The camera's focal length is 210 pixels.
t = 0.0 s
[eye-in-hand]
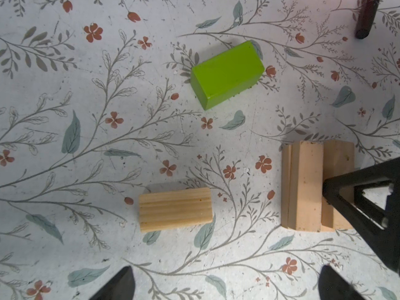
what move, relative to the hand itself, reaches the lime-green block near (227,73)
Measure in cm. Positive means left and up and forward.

(-0.3, 7.0, 13.3)

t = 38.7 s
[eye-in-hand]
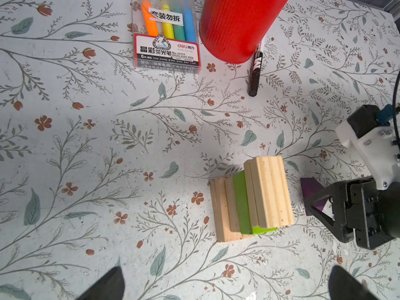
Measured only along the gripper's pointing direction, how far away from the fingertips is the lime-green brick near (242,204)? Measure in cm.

11.5

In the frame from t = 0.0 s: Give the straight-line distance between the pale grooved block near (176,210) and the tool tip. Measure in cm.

9.3

